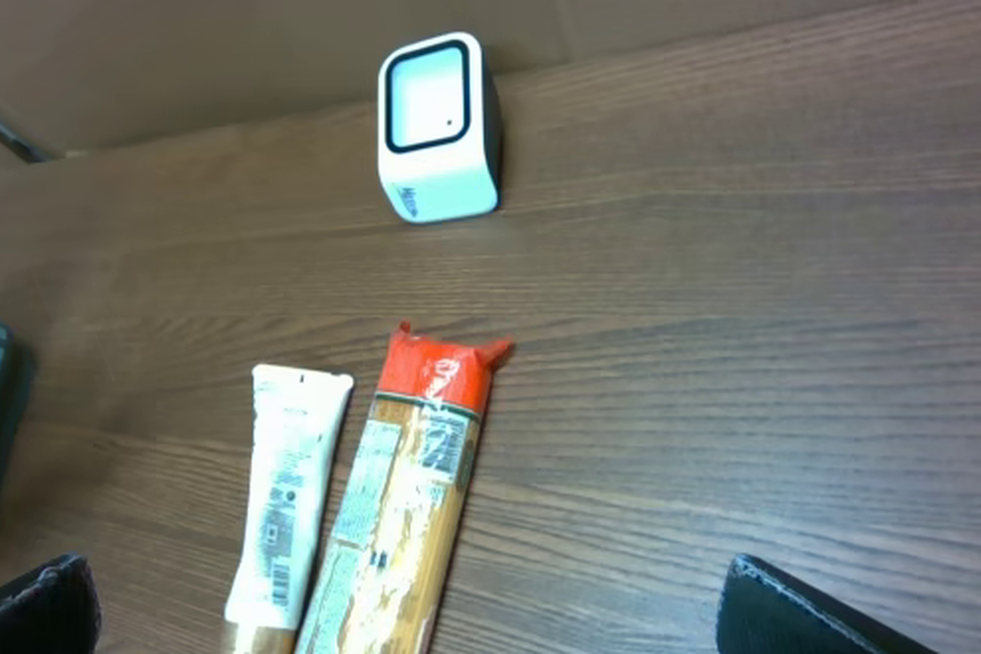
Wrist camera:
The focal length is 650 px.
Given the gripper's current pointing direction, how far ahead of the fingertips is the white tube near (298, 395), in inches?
13.5 inches
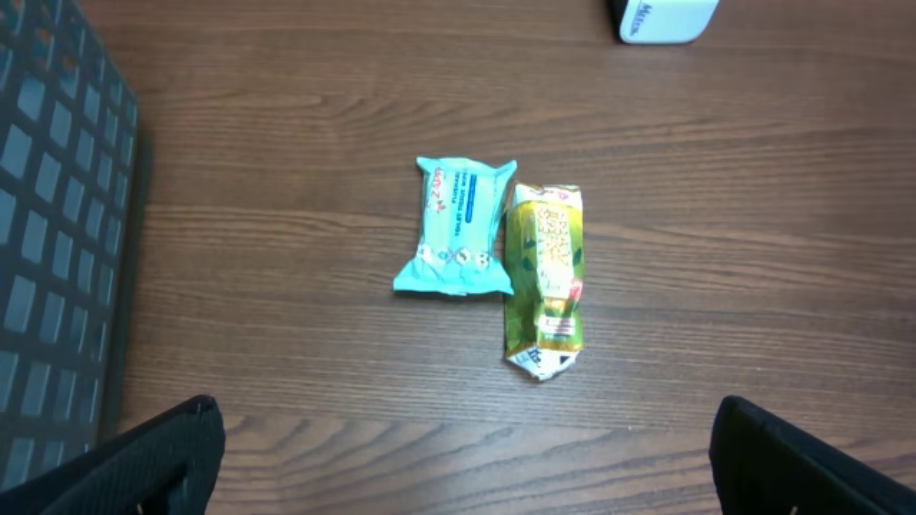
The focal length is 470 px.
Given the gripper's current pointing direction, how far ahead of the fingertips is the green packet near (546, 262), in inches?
8.5 inches
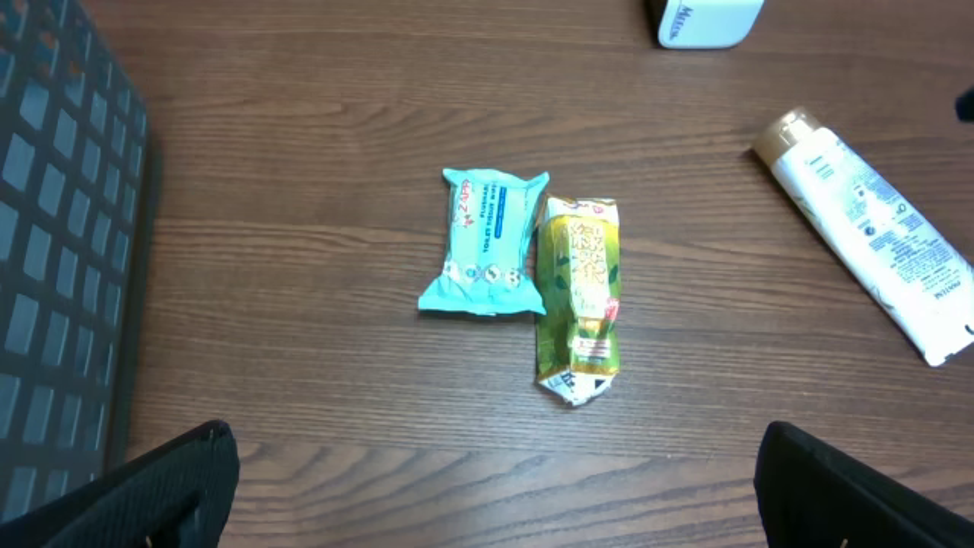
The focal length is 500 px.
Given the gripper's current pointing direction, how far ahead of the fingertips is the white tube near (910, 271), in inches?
10.0 inches
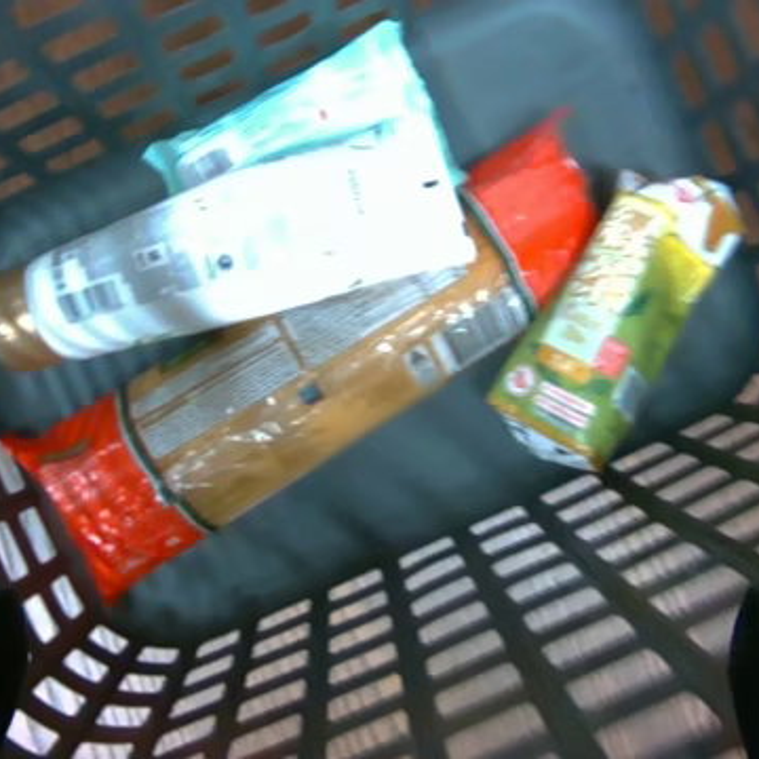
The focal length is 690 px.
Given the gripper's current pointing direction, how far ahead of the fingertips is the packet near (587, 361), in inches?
7.6 inches
